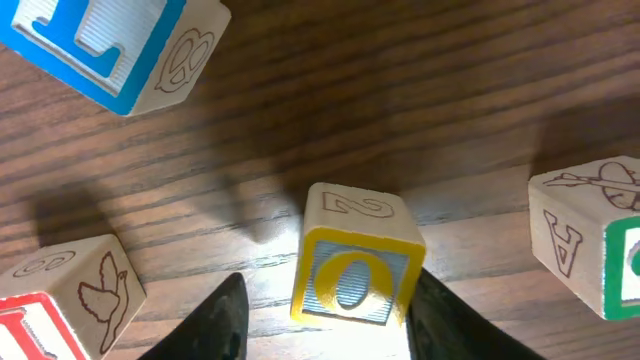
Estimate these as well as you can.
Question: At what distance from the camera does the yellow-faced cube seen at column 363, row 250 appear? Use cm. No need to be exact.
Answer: 8cm

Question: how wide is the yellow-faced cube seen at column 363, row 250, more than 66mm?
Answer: no

